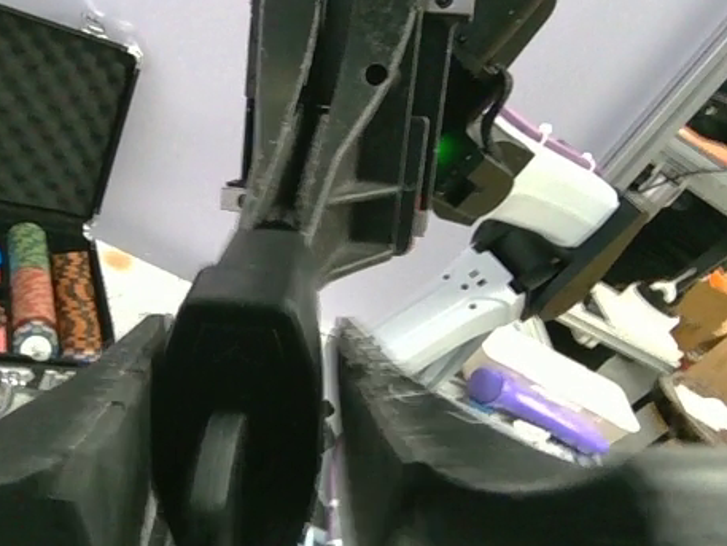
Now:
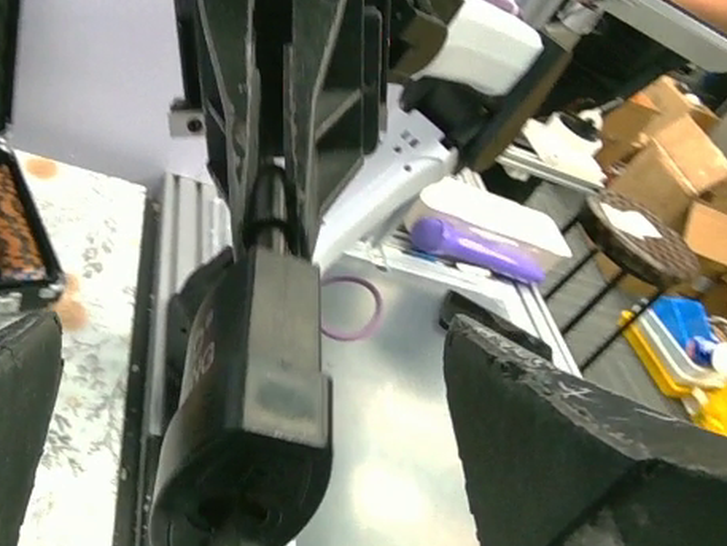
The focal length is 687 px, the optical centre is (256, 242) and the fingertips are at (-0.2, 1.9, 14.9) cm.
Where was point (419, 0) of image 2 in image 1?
[489, 146]
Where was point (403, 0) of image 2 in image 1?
[473, 144]
